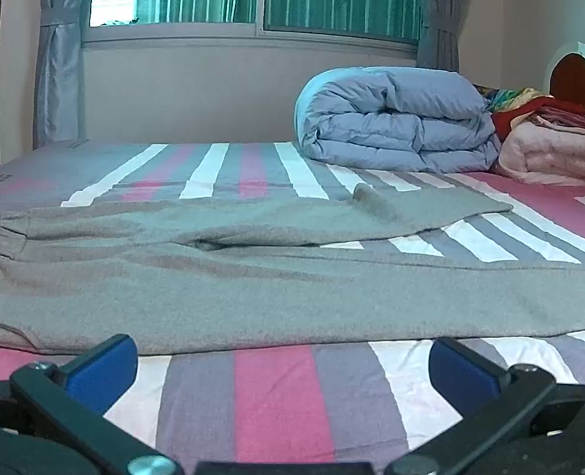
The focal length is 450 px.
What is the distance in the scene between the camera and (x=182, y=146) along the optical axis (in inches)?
53.54

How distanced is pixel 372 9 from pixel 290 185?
152.0 cm

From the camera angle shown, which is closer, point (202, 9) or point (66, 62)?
point (66, 62)

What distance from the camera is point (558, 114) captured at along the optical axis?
1.06 metres

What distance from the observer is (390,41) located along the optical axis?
6.330 ft

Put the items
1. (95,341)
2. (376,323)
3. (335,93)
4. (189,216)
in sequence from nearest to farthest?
(95,341) → (376,323) → (189,216) → (335,93)

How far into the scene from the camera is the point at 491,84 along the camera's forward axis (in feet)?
6.61

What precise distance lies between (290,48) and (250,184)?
1.25 meters

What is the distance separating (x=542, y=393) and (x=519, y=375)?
0.01 m

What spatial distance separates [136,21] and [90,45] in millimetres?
235

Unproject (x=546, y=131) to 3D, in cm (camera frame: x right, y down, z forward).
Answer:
(69.7, -29.0, 106.3)

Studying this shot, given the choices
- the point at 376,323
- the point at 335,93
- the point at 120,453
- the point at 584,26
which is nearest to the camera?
the point at 120,453

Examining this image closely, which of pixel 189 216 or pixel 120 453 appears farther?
pixel 189 216

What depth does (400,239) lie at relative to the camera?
60.3cm

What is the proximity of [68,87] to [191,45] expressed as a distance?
0.56 m

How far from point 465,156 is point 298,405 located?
103.8 cm

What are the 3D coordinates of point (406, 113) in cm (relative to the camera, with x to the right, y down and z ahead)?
(29.7, -32.2, 111.1)

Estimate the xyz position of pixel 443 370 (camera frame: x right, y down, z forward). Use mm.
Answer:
(44, 39, 121)

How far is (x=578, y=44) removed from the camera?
1339 mm

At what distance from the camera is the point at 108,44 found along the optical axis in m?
1.71

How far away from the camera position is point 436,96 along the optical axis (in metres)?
1.07

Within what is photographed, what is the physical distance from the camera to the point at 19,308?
34.4 cm
